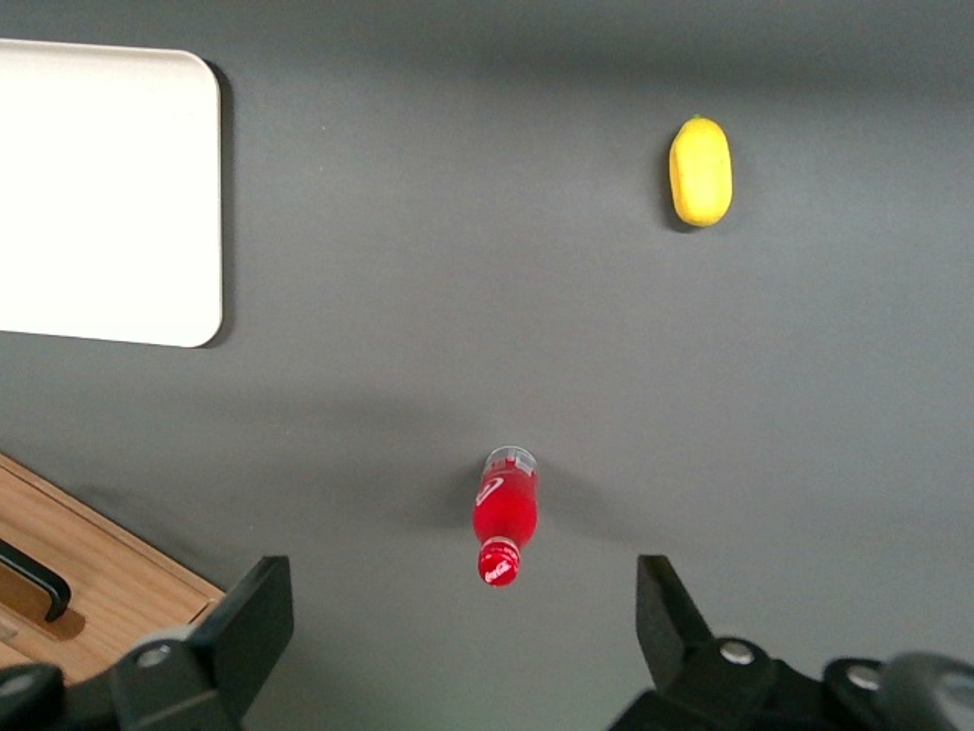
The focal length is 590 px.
**Determine whether the bottle at (x=506, y=506) is positioned to the right of the gripper in the frame. (yes/no)**
yes

**Along the approach direction, how far must the gripper still advance to reach the bottle at (x=506, y=506)? (Unit: inches) Roughly is fine. Spell it out.**
eleven inches

